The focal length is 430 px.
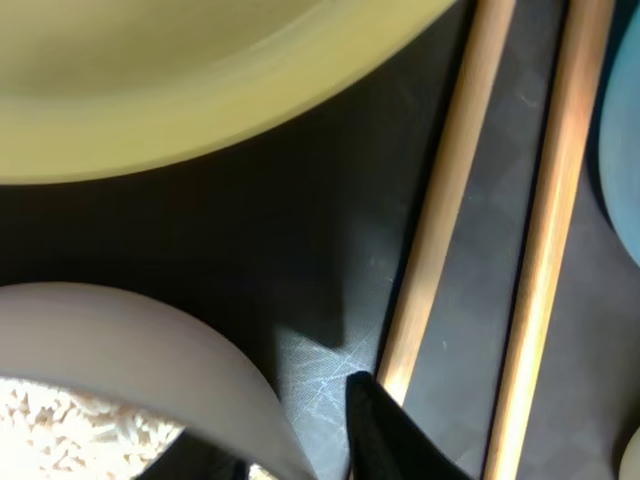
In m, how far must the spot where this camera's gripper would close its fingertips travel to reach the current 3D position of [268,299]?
0.02

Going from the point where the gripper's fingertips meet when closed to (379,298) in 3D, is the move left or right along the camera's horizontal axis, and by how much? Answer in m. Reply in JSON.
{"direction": "right", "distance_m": 0.021}

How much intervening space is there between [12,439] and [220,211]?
0.215 feet

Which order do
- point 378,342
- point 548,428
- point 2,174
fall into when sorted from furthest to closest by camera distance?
point 548,428 > point 378,342 > point 2,174

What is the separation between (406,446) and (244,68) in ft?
0.22

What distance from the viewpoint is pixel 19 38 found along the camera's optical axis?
2.85 inches

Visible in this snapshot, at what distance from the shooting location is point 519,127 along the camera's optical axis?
0.10 m

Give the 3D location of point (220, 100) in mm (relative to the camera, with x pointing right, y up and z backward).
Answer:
(-17, 23, -71)

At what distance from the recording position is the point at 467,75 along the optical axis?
0.09m

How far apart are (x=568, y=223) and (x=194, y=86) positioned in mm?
87

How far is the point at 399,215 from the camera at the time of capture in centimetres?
9.9

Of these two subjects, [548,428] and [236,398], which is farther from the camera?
[548,428]

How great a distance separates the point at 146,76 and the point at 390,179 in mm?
53

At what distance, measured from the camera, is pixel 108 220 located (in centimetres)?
8.8

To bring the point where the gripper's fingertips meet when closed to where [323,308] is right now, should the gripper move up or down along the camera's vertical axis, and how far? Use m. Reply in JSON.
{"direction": "up", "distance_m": 0.017}

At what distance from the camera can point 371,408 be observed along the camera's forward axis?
0.250 ft

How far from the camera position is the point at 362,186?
0.10 meters

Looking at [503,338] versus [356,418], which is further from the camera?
[503,338]

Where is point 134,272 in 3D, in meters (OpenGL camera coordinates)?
(-0.041, -0.007, -0.093)

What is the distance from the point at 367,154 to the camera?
0.305ft

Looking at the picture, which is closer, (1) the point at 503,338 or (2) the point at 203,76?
(2) the point at 203,76

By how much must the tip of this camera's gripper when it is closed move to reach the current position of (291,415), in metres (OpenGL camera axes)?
(-0.001, -0.012, -0.018)

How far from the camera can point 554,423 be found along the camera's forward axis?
13.0 cm

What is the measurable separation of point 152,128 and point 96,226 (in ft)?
0.10

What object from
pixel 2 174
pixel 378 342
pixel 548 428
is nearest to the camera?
pixel 2 174

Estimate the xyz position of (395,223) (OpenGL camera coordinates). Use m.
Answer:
(0.017, 0.004, -0.099)
